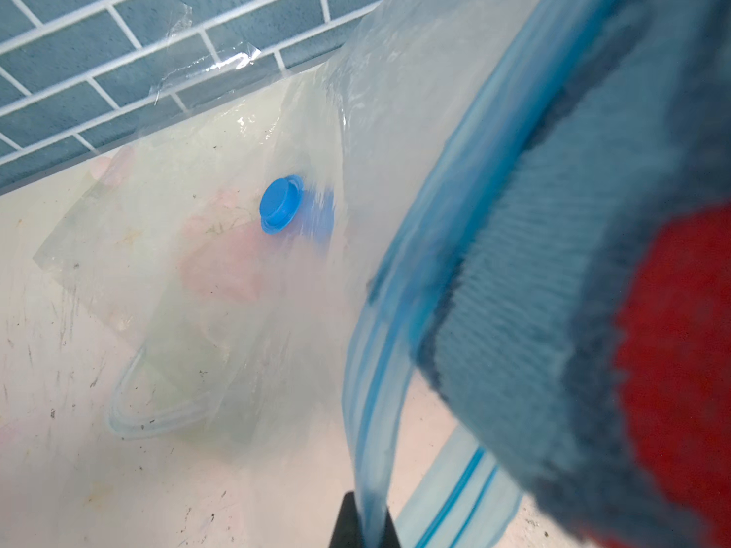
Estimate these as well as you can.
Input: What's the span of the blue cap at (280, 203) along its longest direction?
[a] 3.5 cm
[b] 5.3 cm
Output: b
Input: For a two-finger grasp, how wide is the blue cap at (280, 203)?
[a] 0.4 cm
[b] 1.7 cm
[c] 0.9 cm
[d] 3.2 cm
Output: d
